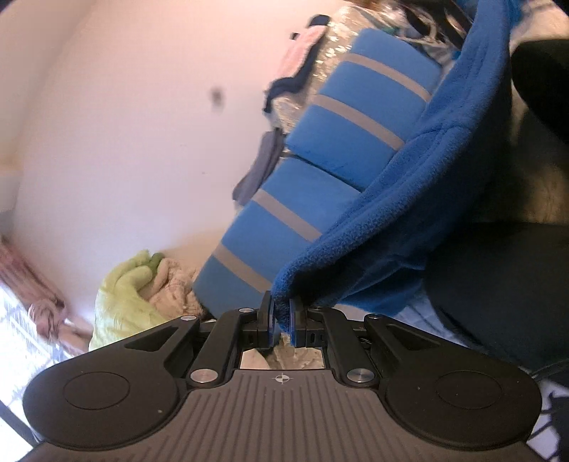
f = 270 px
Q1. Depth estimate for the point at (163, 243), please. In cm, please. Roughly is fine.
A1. approximately 114 cm

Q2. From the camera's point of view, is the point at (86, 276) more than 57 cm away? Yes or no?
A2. yes

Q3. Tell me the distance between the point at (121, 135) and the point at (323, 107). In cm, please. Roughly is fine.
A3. approximately 93 cm

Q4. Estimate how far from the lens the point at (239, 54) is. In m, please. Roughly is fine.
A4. approximately 0.95 m

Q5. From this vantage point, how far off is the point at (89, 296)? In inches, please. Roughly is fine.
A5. approximately 46 in

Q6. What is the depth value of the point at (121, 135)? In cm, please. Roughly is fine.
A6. approximately 99 cm

